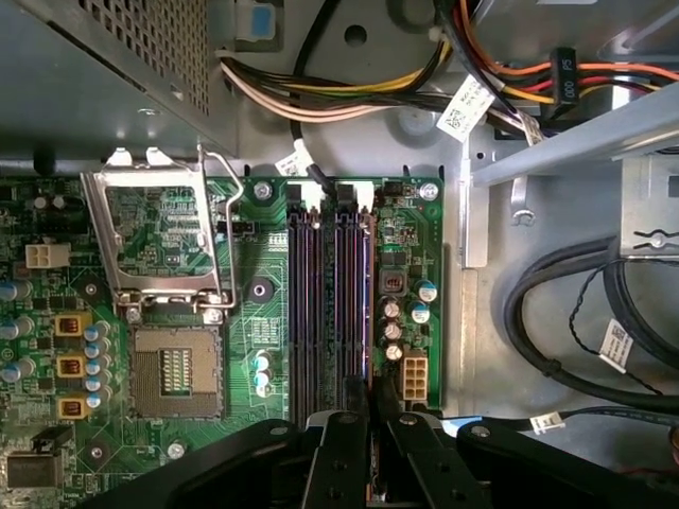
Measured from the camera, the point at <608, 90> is 18.2 centimetres away.
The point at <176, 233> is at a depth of 18.2 centimetres.
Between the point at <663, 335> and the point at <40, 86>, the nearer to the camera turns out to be the point at <40, 86>.
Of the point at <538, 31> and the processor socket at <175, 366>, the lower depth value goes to the point at <538, 31>.
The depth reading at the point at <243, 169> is 19.0 centimetres.
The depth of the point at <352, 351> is 17.2 centimetres.
